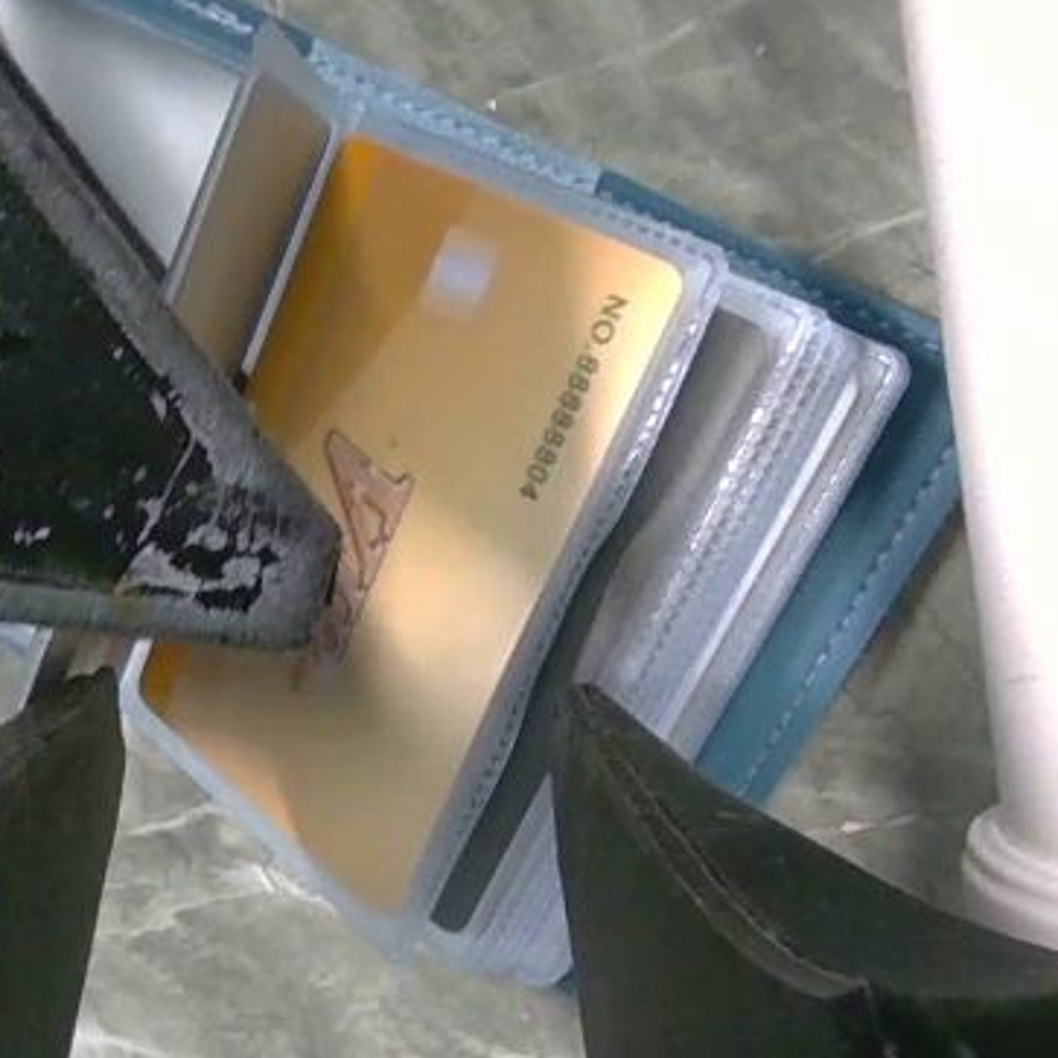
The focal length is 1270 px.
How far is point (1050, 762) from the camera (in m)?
0.106
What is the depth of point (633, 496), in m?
0.134
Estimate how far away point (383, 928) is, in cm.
14.8
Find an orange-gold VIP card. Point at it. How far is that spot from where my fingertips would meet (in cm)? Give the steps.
Where the fingertips would meet: pixel (329, 704), depth ≈ 14.9 cm
Orange-gold VIP card: pixel (479, 319), depth ≈ 13.5 cm
Forward = object depth − fingertip depth = 13.5 − 14.9 = -1.4 cm
Right of the fingertips ≈ 1.7 cm
Down from the fingertips ≈ -4.3 cm
Distance = √(forward² + right² + down²) = √((-1.4)² + 1.7² + (-4.3)²) = 4.8 cm
